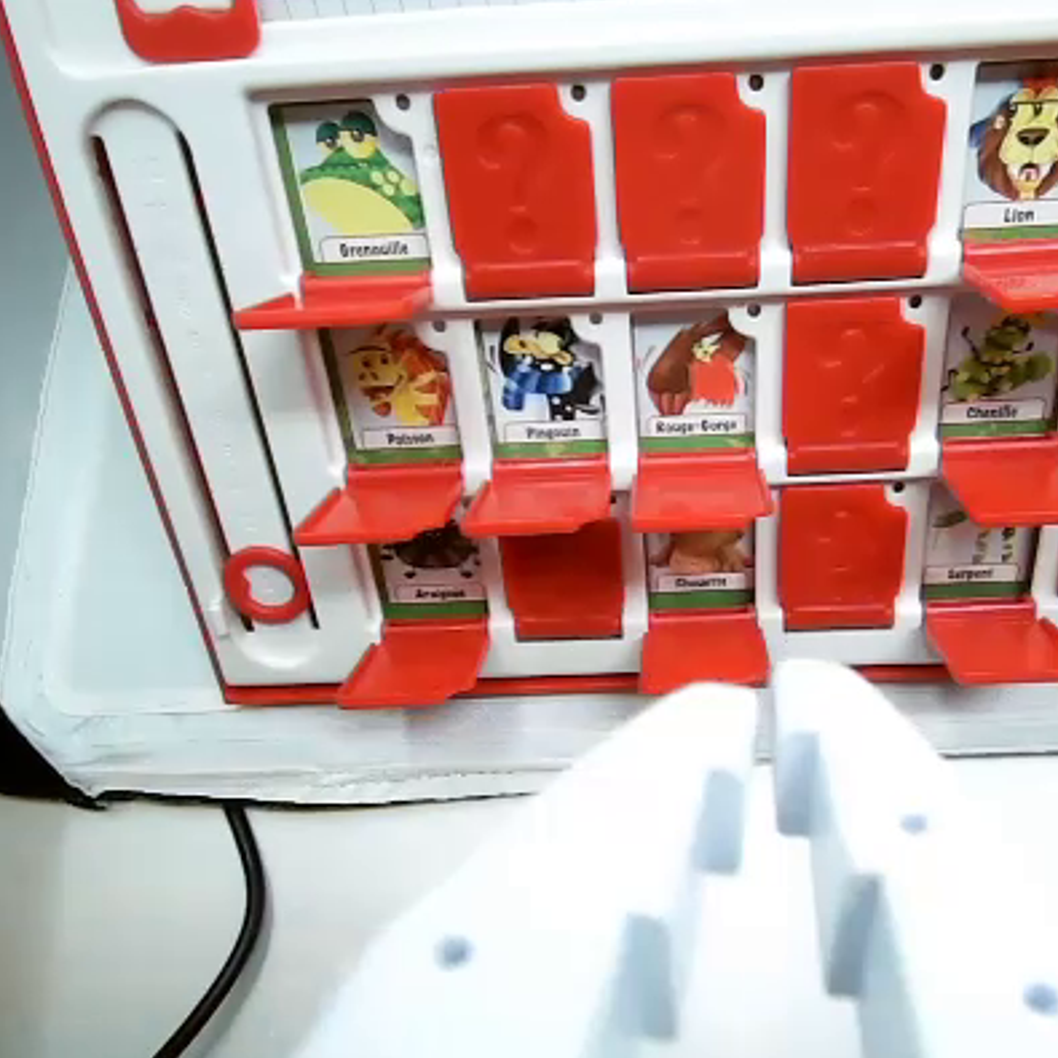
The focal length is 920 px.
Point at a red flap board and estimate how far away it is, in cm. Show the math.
Location: (518, 159)
Edges: (448, 195), (592, 186)
Size in the image = sqrt((592 - 448)^2 + (195 - 186)^2) = 144 px
Actual size ≈ 2.7 cm
Depth = focal length * actual size / size in the image = 920 * 2.7 / 144 = 17.2 cm
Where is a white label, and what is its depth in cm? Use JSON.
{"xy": [1037, 212], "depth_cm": 18.2}
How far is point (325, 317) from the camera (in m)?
0.170
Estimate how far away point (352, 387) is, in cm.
20.2
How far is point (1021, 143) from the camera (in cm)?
17.5
